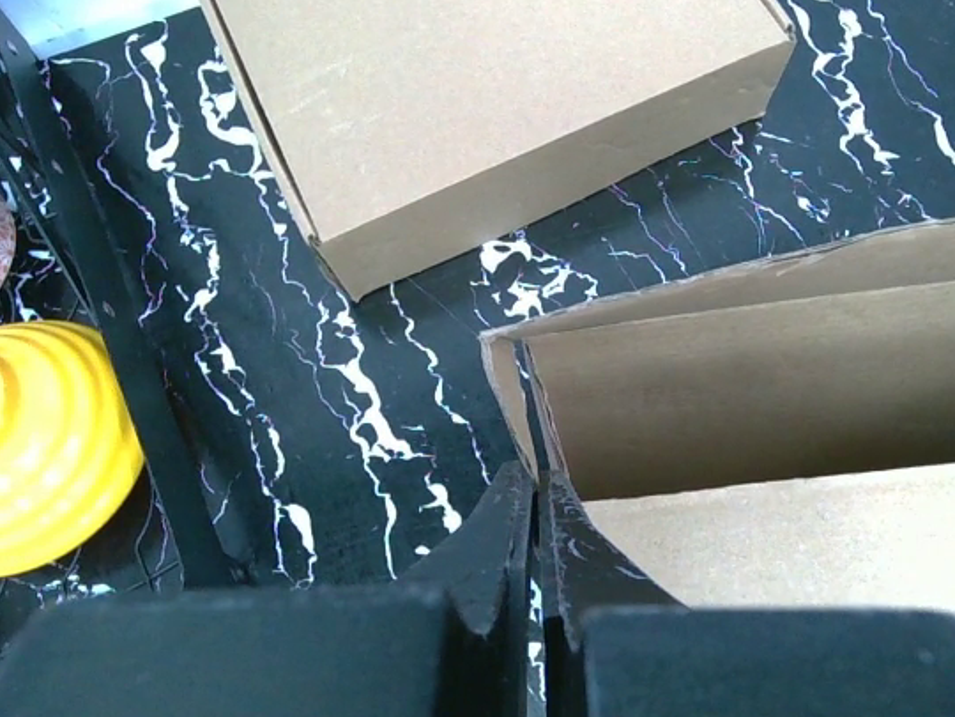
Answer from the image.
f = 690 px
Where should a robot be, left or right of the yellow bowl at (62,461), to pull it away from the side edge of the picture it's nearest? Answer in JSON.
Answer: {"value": "right"}
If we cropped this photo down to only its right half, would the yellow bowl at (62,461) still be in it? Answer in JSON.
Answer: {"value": "no"}
